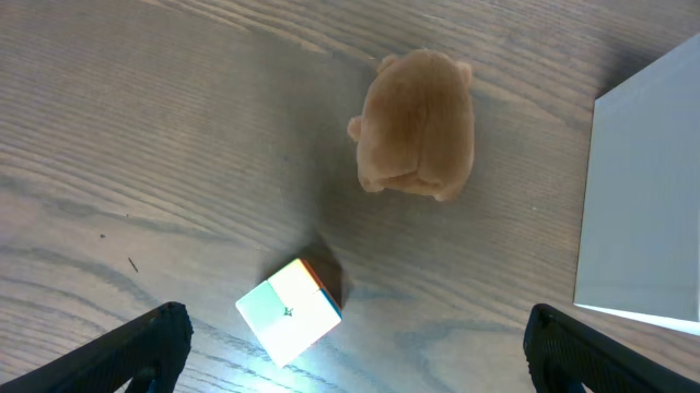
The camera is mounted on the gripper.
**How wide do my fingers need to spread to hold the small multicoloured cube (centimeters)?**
about 5.1 cm

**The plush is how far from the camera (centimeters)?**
about 22.9 cm

